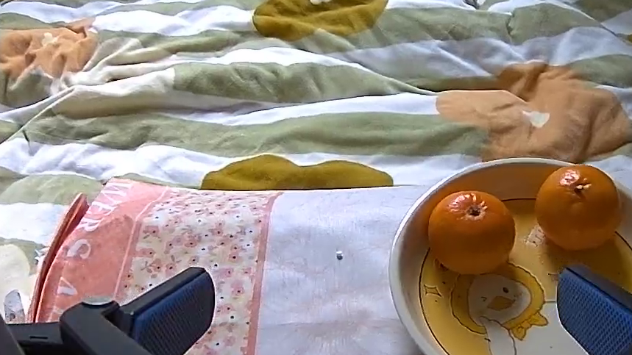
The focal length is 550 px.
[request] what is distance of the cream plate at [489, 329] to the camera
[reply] 33.7 centimeters.
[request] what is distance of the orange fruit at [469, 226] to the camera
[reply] 34.8 centimeters.
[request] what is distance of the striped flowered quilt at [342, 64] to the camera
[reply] 87.7 centimeters.
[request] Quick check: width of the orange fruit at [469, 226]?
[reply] 5.8 centimeters.
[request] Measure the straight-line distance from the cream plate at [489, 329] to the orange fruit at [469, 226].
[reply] 6.9 centimeters.
